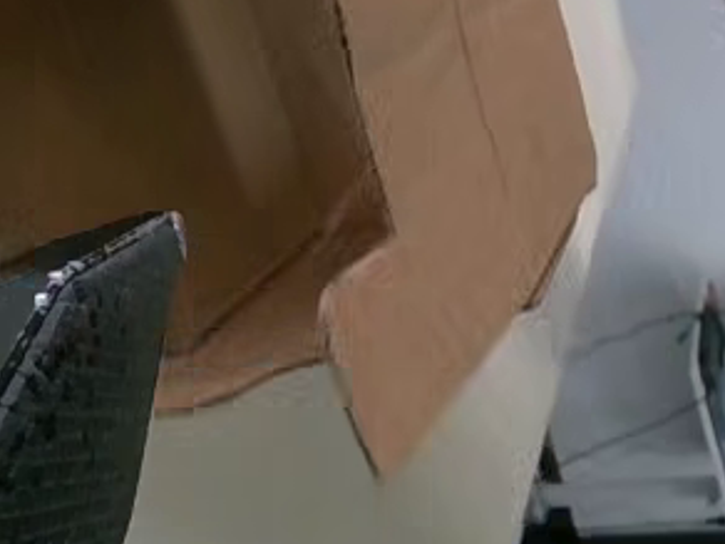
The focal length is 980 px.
From the camera, how far is the spot at pixel (98, 520) (centimetres)? Return JSON.

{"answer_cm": 7.9}

which is nearer, the spot at pixel (232, 180) or the spot at pixel (130, 309)
Return JSON.

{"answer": "spot at pixel (130, 309)"}

the depth at the spot at pixel (284, 274) (centimetres)? Return JSON.

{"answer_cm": 20.7}

